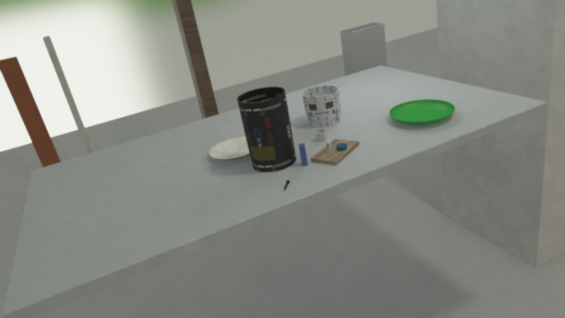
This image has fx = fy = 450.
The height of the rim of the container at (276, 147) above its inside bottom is 19.8 cm.
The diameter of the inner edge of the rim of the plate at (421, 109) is 19.1 cm.
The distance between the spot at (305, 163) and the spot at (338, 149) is 10.2 cm.
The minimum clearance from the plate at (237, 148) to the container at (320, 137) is 16.7 cm.
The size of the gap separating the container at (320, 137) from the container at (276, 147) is 10.0 cm.
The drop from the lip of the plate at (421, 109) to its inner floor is 2.2 cm.
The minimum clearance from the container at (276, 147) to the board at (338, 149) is 4.7 cm.
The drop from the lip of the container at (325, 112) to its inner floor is 10.2 cm.
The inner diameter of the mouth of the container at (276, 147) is 12.5 cm.
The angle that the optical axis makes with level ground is 24°.
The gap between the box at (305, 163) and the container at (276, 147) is 2.2 cm.
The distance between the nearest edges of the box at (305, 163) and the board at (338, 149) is 0.9 cm.
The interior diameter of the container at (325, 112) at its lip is 11.6 cm.
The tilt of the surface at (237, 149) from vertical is 89°.
